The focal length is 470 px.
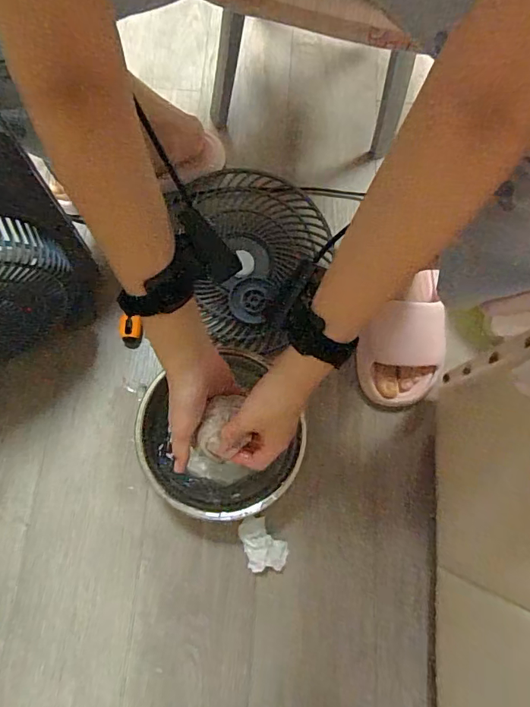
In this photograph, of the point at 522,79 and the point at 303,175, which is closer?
the point at 522,79

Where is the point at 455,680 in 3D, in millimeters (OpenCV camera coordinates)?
(179, 309, 469)

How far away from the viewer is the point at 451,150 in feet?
0.933

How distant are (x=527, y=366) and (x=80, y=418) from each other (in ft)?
1.682

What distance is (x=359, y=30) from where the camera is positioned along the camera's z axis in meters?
0.483

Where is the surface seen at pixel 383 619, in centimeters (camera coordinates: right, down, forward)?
(14.0, 31.7, 58.5)

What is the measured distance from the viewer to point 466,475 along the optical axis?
0.491 meters

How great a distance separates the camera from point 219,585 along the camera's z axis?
577 millimetres

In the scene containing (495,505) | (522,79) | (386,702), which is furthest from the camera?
(386,702)

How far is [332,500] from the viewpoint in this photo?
616 millimetres

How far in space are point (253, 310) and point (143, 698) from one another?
0.485 metres

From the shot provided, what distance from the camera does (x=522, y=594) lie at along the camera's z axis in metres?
0.374

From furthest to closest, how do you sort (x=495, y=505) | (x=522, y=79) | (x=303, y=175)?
(x=303, y=175) → (x=495, y=505) → (x=522, y=79)

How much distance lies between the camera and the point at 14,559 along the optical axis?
1.872ft

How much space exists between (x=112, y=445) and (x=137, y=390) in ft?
0.255

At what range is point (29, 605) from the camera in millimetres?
562

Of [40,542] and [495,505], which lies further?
[40,542]

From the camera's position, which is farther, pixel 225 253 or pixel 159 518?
pixel 225 253

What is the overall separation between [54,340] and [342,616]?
49.5 cm

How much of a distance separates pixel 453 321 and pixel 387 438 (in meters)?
0.183

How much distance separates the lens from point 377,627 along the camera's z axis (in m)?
0.582

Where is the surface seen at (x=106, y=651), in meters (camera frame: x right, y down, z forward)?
(-0.186, 0.346, 0.553)

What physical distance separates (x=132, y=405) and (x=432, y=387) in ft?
1.310
